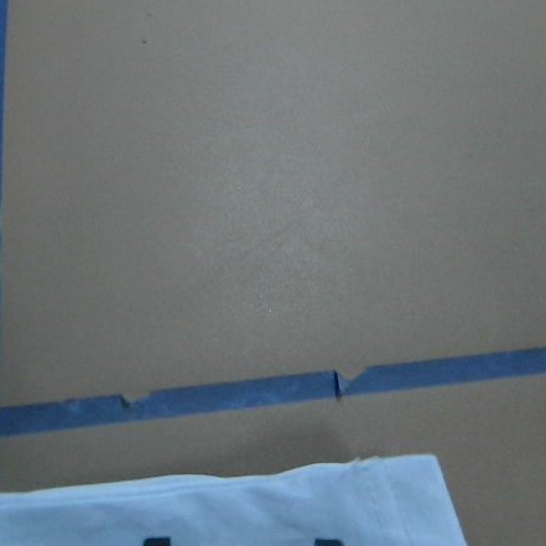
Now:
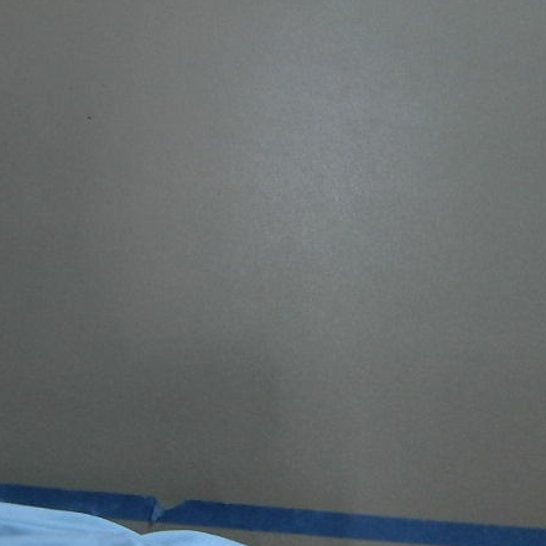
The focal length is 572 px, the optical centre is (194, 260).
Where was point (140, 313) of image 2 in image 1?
[254, 201]
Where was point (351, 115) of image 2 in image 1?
[393, 10]
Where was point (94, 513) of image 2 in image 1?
[275, 399]
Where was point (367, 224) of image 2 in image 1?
[445, 93]
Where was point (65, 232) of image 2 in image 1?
[151, 140]
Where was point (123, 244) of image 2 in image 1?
[215, 143]
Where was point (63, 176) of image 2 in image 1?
[134, 93]
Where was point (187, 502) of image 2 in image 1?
[369, 369]
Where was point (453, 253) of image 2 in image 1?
[534, 105]
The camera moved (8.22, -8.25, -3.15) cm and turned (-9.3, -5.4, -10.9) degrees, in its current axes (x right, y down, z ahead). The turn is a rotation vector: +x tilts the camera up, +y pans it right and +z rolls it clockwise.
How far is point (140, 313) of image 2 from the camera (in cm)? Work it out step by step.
Match in image 1: (254, 201)
Lens distortion: small
Without the rotation = (254, 201) rotated by (9.3, 5.4, 10.9) degrees = (331, 122)
Disparity in x = 331 - 140 = 191 px
Pixels from centre = 331 - 194 = 137 px
Depth = (focal length · move right - pixels from centre · move ahead) / disparity = (572 · 8.22 - 137 · (-3.15)) / 191 = (4701.84 - (-431.55)) / 191 = 5133.39 / 191 = 26.9 cm
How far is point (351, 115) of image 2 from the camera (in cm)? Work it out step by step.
Match in image 1: (393, 10)
Lens distortion: small
Without the rotation = (393, 10) rotated by (9.3, 5.4, 10.9) degrees = (536, -69)
Disparity in x = 536 - 351 = 185 px
Pixels from centre = 536 - 194 = 342 px
Depth = (focal length · move right - pixels from centre · move ahead) / disparity = (572 · 8.22 - 342 · (-3.15)) / 185 = (4701.84 - (-1077.3)) / 185 = 5779.14 / 185 = 31.2 cm
